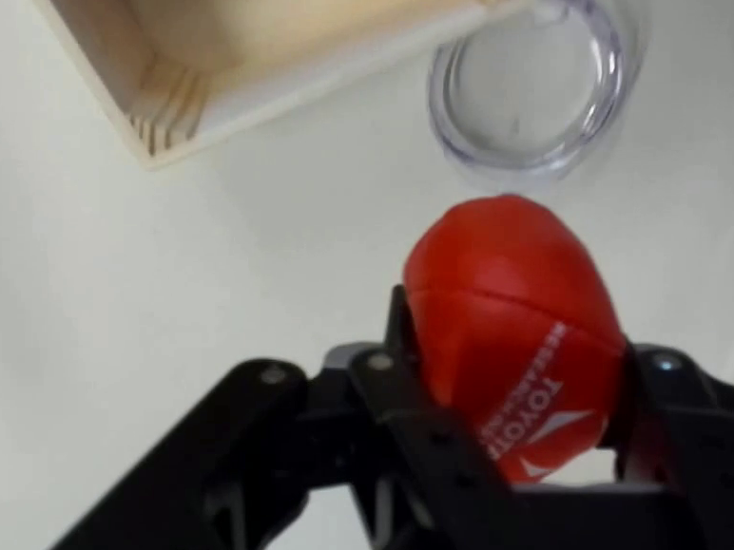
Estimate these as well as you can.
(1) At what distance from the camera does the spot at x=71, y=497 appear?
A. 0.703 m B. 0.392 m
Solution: B
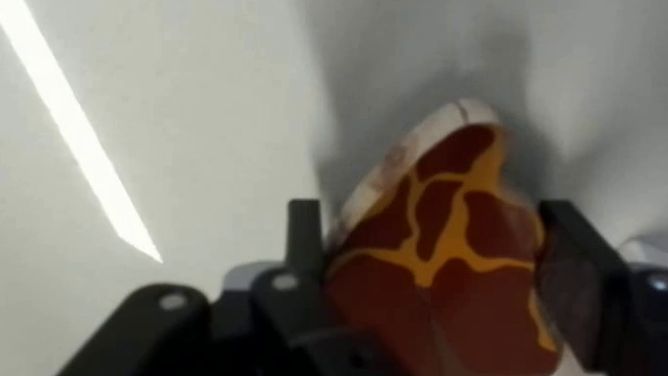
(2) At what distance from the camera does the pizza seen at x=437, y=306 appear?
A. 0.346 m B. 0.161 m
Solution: B
